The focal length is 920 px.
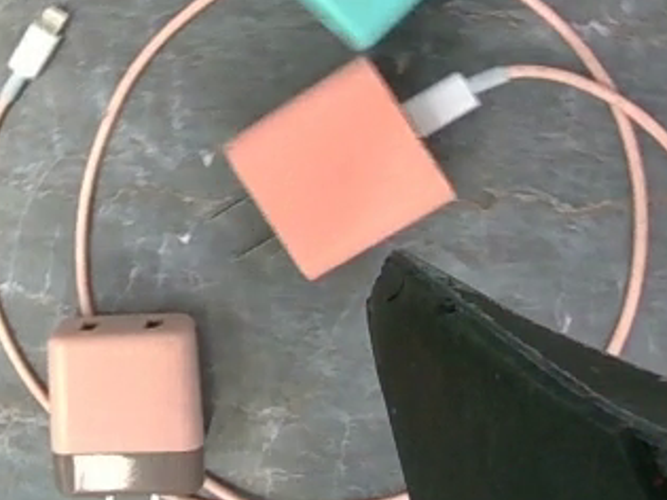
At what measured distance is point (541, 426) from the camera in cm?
10.0

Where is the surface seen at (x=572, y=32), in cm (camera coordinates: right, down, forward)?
(5.9, -5.6, 24.8)

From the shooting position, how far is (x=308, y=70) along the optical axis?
250mm

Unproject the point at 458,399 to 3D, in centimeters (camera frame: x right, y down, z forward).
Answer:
(1.4, 1.8, 12.1)

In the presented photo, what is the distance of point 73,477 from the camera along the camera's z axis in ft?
0.800

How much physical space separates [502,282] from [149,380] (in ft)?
0.325

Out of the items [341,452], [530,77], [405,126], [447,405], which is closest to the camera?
[447,405]

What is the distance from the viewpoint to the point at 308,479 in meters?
0.279

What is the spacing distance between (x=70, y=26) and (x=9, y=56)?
0.020m

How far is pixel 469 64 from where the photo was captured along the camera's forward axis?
0.251 meters

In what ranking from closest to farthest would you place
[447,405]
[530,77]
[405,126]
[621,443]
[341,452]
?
[621,443], [447,405], [405,126], [530,77], [341,452]

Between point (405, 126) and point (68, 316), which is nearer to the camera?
point (405, 126)

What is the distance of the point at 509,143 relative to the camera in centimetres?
25.7

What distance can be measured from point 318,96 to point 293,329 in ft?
0.239

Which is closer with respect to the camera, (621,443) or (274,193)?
(621,443)

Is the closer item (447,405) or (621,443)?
(621,443)

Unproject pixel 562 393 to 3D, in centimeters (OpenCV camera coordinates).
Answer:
(2.1, 1.4, 9.8)

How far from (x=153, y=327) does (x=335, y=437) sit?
64 millimetres

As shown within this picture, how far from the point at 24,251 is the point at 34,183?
21mm

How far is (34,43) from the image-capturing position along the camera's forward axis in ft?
0.788

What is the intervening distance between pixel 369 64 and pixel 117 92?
0.233 ft

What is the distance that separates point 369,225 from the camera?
235mm

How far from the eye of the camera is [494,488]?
112mm
